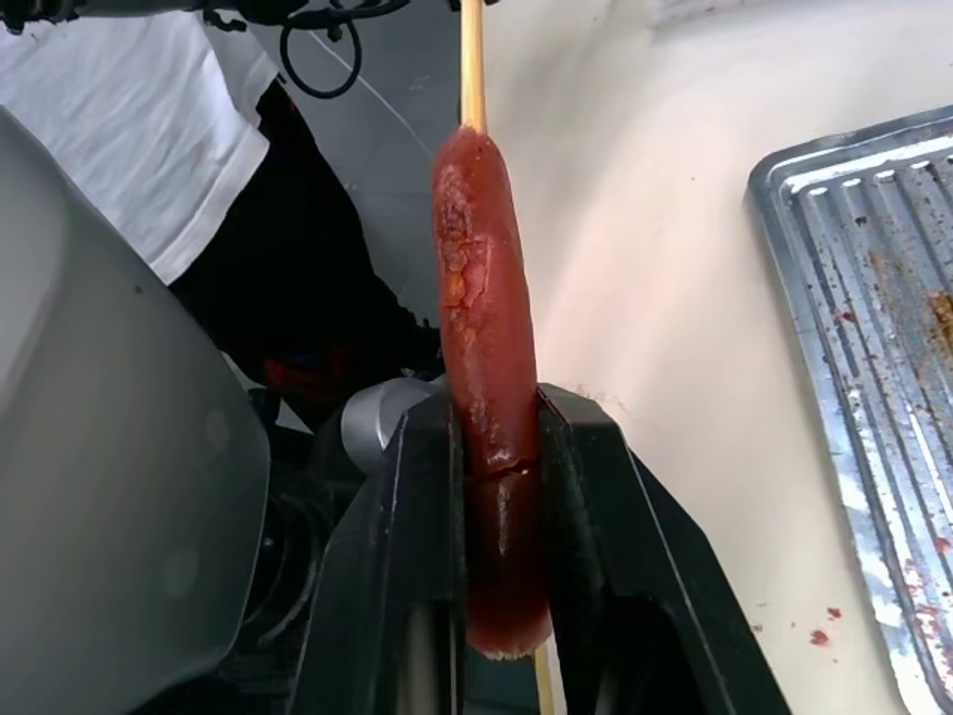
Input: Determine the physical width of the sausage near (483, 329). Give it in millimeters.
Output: 13 mm
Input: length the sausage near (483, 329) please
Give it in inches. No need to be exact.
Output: 3 in
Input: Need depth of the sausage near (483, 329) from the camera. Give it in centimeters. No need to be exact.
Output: 8 cm
